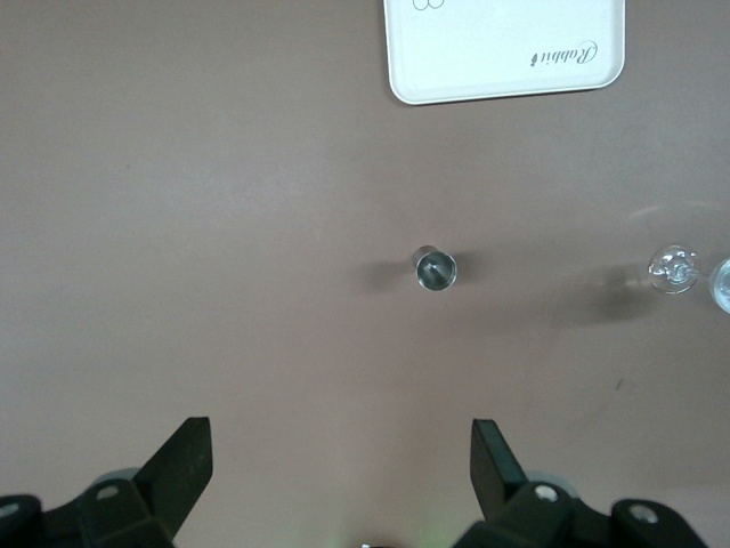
Which way is the small metal cup at pixel (435, 265) from the gripper, left or right?
(1) left (2) right
Answer: 2
How far does the hand need to go straight ahead to be even with the small metal cup at pixel (435, 265)?
(1) 14.3 inches (2) 37.9 inches (3) 8.8 inches (4) 23.3 inches
Answer: 1
Up or down, and how much, to bring the fingers in line with the small metal cup at pixel (435, 265) in the wrist camera picture?
(1) 1.8 inches down (2) 1.8 inches up
Answer: 2
